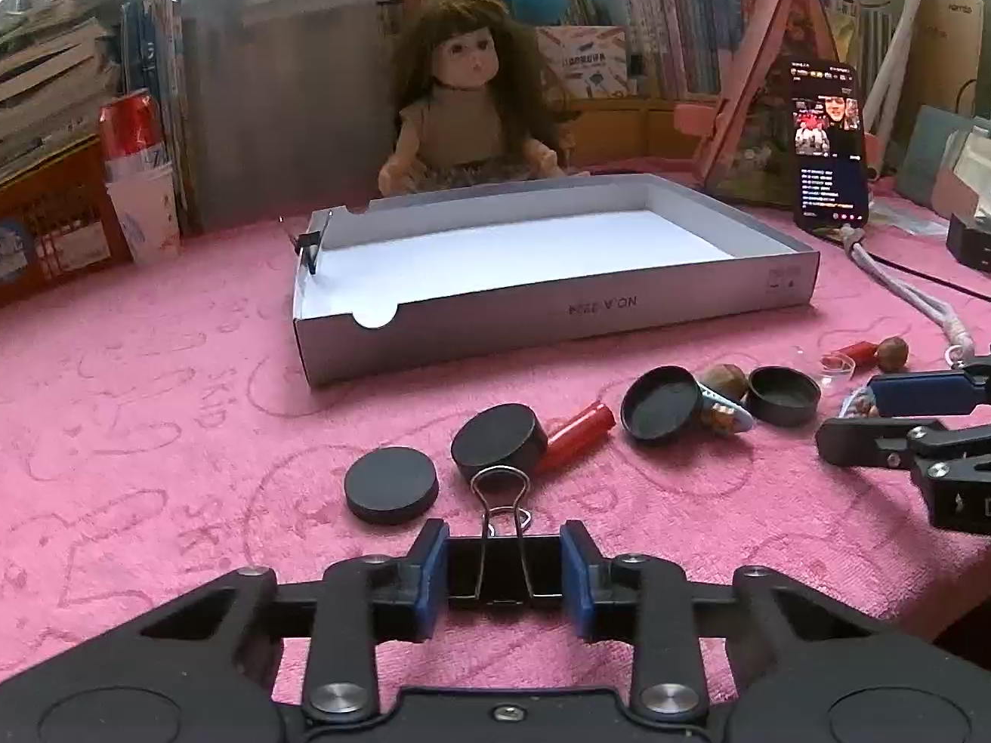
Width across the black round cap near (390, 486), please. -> 33 mm
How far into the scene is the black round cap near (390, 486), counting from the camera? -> 191 mm
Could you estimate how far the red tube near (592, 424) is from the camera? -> 211 mm
